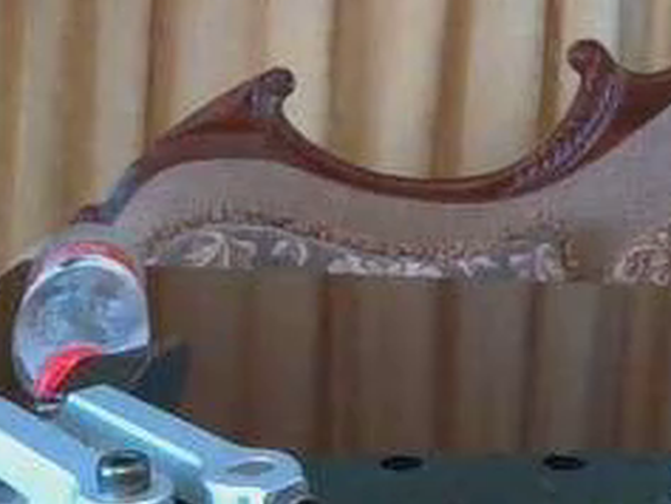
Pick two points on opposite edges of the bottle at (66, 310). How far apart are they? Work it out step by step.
True size ≈ 6.9 cm
Edges: (13, 343), (139, 267)
Size in pixels = √((139 − 13)² + (343 − 267)²) = 147 px
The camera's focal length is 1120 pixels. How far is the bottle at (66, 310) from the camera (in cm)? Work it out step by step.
Distance from the camera = focal length × true size ÷ size in pixels = 1120 × 6.9 ÷ 147 = 52.6 cm
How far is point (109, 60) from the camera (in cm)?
246.5
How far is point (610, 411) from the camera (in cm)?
54.8
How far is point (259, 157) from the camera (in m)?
1.944
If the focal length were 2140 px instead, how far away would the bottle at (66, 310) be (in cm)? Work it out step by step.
Distance from the camera = focal length × true size ÷ size in pixels = 2140 × 6.9 ÷ 147 = 100.4 cm
